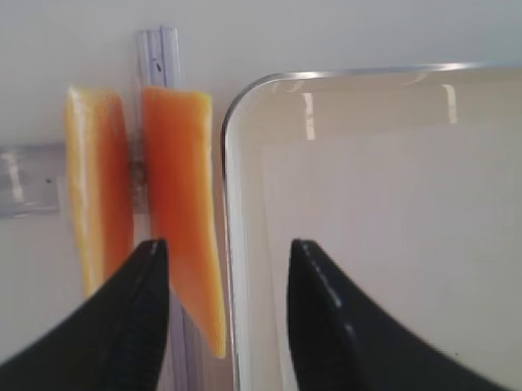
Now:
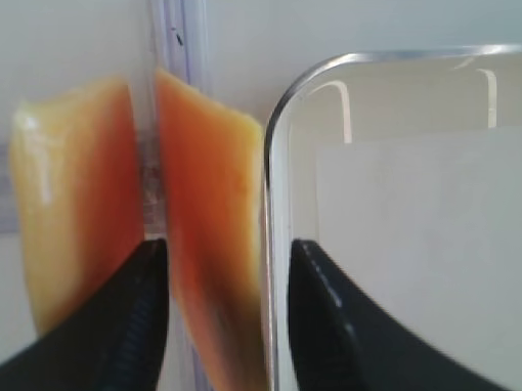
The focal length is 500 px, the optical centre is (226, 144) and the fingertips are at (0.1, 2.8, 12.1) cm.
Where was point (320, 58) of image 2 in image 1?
[265, 74]
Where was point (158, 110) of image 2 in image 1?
[143, 115]
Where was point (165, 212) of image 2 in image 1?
[148, 196]
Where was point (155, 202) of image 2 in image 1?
[139, 188]
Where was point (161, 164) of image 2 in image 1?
[145, 157]
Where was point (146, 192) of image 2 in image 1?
[133, 182]
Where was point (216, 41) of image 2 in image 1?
[186, 68]
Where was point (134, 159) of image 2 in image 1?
[126, 155]
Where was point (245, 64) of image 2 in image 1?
[207, 83]
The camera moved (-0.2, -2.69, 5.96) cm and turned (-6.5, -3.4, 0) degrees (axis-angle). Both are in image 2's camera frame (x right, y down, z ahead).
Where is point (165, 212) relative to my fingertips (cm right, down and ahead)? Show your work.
Same point in image 1: (148, 196)
Lens distortion: small
Corrected for the turn = (148, 196) rotated by (6.5, 3.4, 0) degrees = (179, 139)
Parallax in y = 139 - 212 = -73 px
Pixels from centre = 139 - 144 = -5 px
Depth = (focal length * move down - pixels from centre * move ahead) / parallax = (500 * (-2.69) - (-5) * 5.96) / (-73) = (-1345 - (-29.8)) / (-73) = -1315.2 / (-73) = 18.0 cm
Right of the camera = (x - centre x) * depth / focal length = (165 - 226) * 18.0 / 500 = -2.2 cm
Down from the camera = (y - centre y) * depth / focal length = (212 - 144) * 18.0 / 500 = 2.4 cm
Offset = (right, down, depth) - fingertips = (-2.2, 2.4, 18.0) - (0.1, 2.8, 12.1) = (-2.3, -0.4, 5.9) cm
Between the fingers? no
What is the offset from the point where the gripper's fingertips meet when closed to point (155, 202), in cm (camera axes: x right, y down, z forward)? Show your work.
Same point in image 1: (139, 188)
Lens distortion: small
Corrected for the turn = (139, 188) rotated by (6.5, 3.4, 0) degrees = (170, 131)
Parallax in y = 131 - 202 = -71 px
Pixels from centre = 131 - 144 = -13 px
Depth = (focal length * move down - pixels from centre * move ahead) / parallax = (500 * (-2.69) - (-13) * 5.96) / (-71) = (-1345 - (-77.48)) / (-71) = -1267.52 / (-71) = 17.9 cm
Right of the camera = (x - centre x) * depth / focal length = (155 - 226) * 17.9 / 500 = -2.5 cm
Down from the camera = (y - centre y) * depth / focal length = (202 - 144) * 17.9 / 500 = 2.1 cm
Offset = (right, down, depth) - fingertips = (-2.5, 2.1, 17.9) - (0.1, 2.8, 12.1) = (-2.6, -0.7, 5.8) cm
Between the fingers? no
